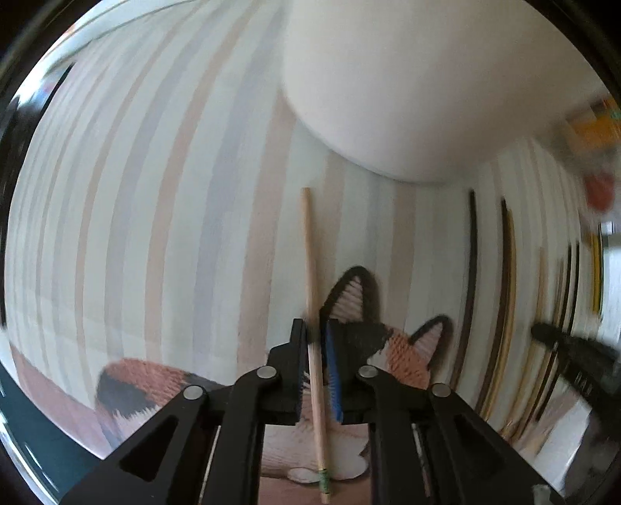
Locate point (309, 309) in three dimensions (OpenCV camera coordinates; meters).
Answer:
(-0.003, 0.025, 0.133)

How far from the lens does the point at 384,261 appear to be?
140 mm

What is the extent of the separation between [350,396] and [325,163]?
0.408 ft

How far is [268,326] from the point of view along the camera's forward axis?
0.132 meters

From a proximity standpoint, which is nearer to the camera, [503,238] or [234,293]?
[234,293]

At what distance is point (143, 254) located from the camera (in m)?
0.123

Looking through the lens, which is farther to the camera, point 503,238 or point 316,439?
point 503,238

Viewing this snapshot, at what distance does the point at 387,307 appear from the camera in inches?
5.53

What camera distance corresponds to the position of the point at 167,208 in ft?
0.409

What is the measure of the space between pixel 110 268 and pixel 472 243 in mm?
261

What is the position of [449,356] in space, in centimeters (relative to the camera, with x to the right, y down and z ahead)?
(10.1, 6.9, 14.7)

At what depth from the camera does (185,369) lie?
4.93 inches

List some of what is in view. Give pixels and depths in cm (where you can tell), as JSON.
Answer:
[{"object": "large white bowl", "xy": [408, 78]}, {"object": "striped placemat", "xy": [155, 194], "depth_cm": 12.4}, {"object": "light wooden chopstick", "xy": [311, 249], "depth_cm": 13.4}]

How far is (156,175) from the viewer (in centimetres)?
12.3

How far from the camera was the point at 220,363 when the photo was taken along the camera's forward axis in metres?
0.128

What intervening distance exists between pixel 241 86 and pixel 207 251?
0.120m

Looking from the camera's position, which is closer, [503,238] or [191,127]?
[191,127]

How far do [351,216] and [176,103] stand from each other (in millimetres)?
154
